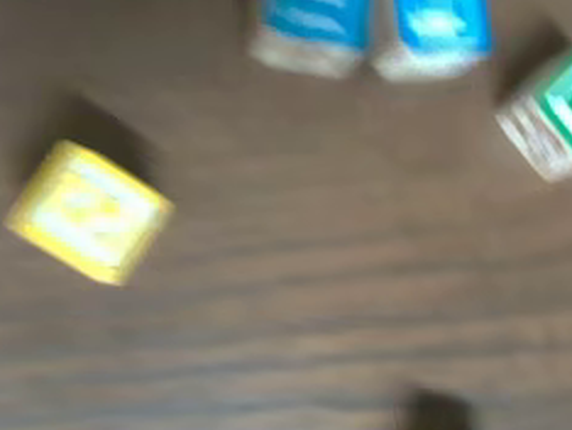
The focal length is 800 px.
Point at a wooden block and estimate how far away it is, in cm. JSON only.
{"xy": [91, 216], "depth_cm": 22.6}
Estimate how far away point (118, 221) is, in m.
0.228
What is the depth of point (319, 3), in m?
0.246
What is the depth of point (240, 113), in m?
0.269
